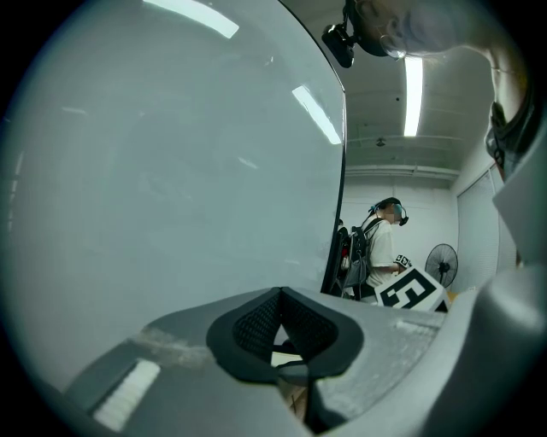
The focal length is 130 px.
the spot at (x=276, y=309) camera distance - 90 millimeters
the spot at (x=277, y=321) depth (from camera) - 89 millimeters
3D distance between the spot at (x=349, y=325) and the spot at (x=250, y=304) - 58 millimeters
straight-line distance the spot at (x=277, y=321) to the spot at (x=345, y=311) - 56 millimeters
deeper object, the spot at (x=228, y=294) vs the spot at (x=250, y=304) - the spot at (x=228, y=294)
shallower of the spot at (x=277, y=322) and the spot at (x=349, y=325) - the spot at (x=349, y=325)
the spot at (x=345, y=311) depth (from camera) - 61 millimeters
